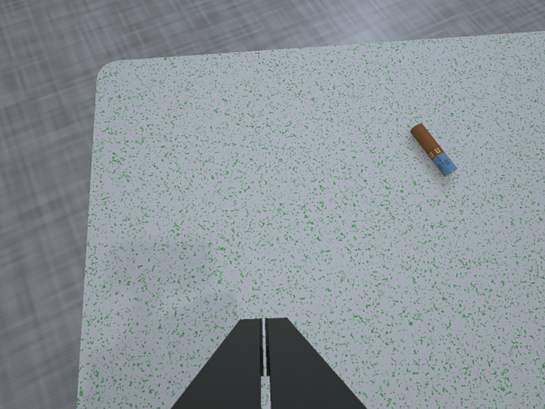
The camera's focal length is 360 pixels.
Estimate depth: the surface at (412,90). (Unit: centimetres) It's 29.6cm away.
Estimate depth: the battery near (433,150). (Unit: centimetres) It's 26.4cm away.
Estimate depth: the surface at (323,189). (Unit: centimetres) It's 25.8cm away.
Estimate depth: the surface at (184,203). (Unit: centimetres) It's 25.0cm away.
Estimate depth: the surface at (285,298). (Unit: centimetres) It's 22.8cm away.
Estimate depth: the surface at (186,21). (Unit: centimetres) It's 31.5cm away.
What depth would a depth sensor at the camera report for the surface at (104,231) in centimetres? Close to 24.0cm.
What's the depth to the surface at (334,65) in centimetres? About 30.2cm from the camera.
